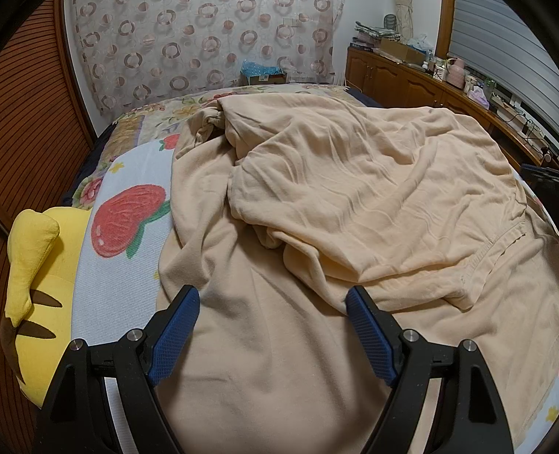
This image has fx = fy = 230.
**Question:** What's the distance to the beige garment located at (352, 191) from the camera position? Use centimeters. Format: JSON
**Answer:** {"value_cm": 14.3}

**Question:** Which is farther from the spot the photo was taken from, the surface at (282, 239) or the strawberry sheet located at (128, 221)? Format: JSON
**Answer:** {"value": "strawberry sheet located at (128, 221)"}

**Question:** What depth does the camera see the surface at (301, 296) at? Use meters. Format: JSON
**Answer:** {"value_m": 0.112}

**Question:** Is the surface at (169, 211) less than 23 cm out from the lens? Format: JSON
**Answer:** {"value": true}

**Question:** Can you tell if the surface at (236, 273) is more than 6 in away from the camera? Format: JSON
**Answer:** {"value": false}

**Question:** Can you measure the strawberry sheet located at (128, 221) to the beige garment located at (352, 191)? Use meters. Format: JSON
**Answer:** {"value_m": 0.168}

